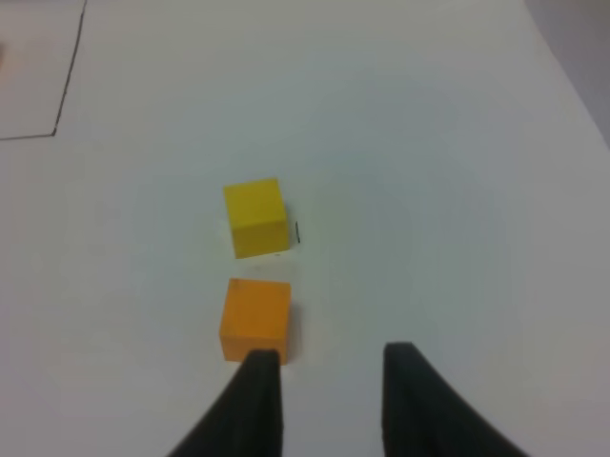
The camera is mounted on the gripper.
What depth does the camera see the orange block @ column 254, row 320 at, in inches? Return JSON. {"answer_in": 14.2}
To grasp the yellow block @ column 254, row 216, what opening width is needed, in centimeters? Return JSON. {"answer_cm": 4.2}
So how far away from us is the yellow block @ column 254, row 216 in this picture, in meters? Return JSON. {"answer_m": 0.409}
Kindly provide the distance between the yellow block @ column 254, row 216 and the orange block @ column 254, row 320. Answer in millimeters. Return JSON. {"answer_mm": 81}
